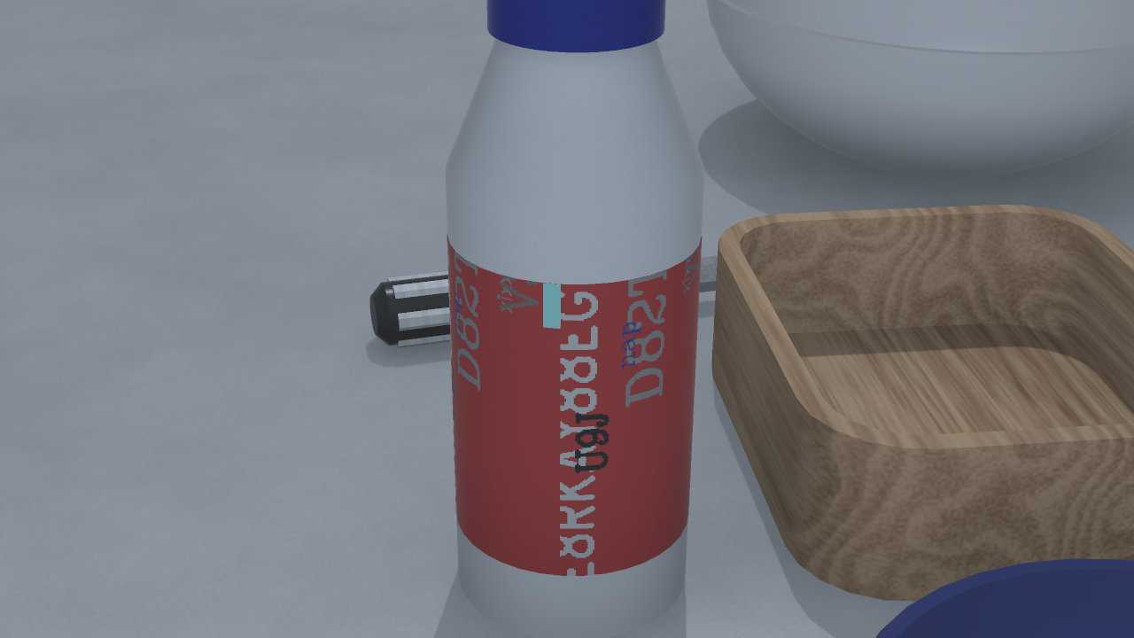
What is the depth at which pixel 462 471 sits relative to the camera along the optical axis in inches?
11.19

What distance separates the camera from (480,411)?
272 millimetres

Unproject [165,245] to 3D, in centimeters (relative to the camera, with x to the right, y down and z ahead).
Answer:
(-12.0, -2.2, 45.2)

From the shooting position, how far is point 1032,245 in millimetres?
389

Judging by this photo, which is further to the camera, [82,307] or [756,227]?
[82,307]

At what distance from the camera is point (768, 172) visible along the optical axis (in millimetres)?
510

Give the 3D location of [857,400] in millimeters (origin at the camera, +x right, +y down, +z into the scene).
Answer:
(69, 19, 363)

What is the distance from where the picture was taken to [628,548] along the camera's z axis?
0.279 m

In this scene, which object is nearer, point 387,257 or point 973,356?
point 973,356

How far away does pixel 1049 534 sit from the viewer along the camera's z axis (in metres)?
0.294

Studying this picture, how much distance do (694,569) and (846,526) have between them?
3.3 centimetres

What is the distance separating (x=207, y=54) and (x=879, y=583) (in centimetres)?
42.7

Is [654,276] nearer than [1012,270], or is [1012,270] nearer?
[654,276]

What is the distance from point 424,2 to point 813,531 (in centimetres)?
46.5

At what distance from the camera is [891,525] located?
290 mm

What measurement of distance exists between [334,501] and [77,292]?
0.136 metres

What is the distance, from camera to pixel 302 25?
2.205 ft
